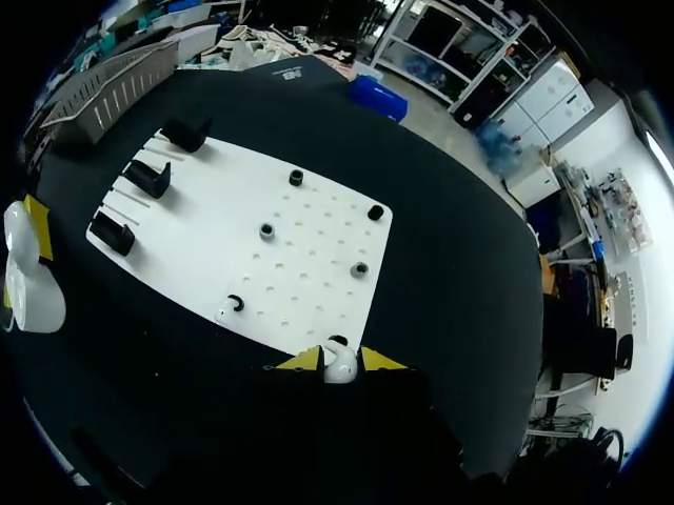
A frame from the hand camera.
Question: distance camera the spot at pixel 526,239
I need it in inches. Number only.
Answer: 13.2

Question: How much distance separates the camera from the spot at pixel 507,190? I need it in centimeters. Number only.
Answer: 192.9

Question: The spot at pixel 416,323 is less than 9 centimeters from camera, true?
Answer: nope

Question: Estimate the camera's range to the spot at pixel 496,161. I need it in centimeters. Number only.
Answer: 184.3

